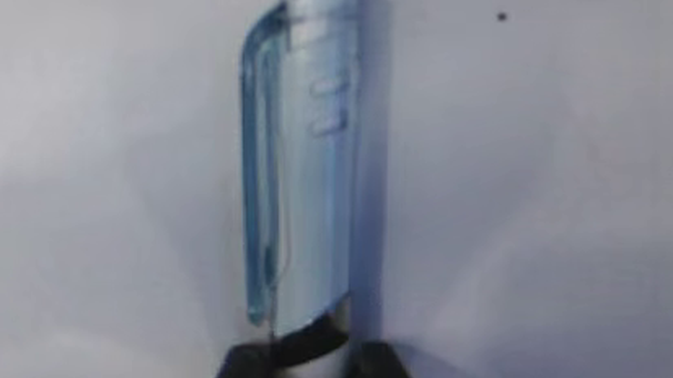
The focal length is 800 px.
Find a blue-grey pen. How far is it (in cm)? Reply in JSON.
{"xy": [300, 64], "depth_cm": 10.2}
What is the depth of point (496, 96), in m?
0.109
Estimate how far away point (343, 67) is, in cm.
10.3
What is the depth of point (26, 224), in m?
0.117
